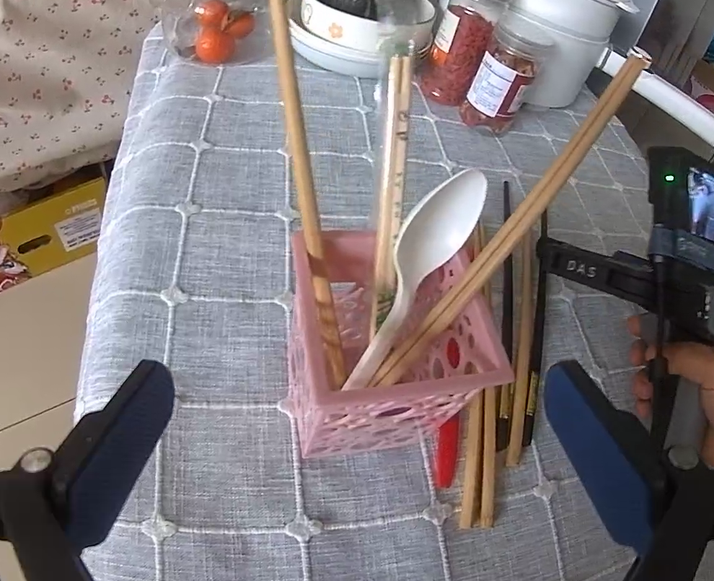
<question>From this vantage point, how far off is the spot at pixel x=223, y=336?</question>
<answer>25.1 cm from the camera.</answer>
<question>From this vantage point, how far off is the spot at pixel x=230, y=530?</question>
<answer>19.1 cm from the camera.</answer>
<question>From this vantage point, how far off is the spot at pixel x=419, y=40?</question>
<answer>39.6 cm from the camera.</answer>
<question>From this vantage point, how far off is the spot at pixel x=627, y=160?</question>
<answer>46.7 cm from the camera.</answer>
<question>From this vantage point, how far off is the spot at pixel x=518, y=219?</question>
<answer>16.3 cm from the camera.</answer>
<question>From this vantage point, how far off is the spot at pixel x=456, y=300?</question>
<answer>17.9 cm from the camera.</answer>
